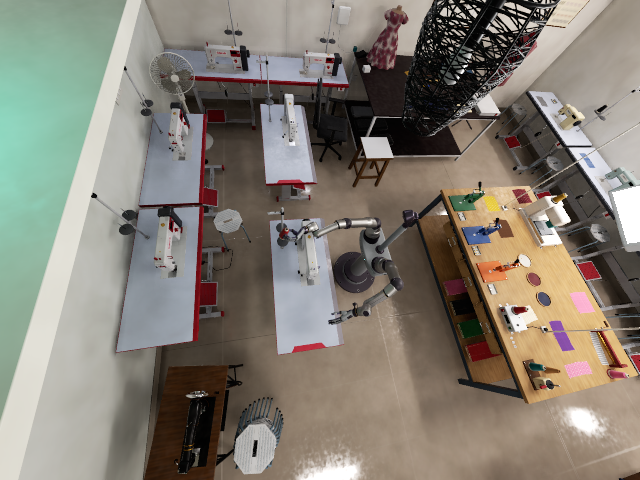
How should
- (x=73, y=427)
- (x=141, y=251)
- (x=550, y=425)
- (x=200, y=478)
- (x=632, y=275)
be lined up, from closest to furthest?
(x=73, y=427) → (x=200, y=478) → (x=141, y=251) → (x=550, y=425) → (x=632, y=275)

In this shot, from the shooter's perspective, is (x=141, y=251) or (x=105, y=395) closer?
(x=105, y=395)

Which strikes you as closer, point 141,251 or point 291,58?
point 141,251

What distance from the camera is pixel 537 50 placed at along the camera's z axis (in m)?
3.855

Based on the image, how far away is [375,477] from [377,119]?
15.204ft

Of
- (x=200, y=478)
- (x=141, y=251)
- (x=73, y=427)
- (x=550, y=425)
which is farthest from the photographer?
(x=550, y=425)

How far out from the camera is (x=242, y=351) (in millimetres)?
2506

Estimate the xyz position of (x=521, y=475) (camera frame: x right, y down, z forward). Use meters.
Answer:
(2.091, 2.443, 2.438)

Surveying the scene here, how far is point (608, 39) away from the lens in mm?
3414

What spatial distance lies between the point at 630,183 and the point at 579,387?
2.852 meters

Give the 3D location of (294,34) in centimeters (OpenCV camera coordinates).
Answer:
(-34.3, -276.6, 316.3)

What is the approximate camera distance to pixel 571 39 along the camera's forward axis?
3771 millimetres

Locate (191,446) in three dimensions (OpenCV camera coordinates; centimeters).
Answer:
(-78.9, 126.8, 144.3)

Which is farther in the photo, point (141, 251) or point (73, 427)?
point (141, 251)

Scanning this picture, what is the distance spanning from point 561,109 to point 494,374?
415.3 centimetres

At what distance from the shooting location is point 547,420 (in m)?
2.686

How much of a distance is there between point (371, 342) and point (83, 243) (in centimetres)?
272.2

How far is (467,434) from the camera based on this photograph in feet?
8.242

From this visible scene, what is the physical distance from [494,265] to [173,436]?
120.40 inches

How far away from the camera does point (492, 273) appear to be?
2.338 m

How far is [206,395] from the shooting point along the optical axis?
5.076 feet

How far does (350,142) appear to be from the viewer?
3.951 metres

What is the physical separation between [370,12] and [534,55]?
3.051m
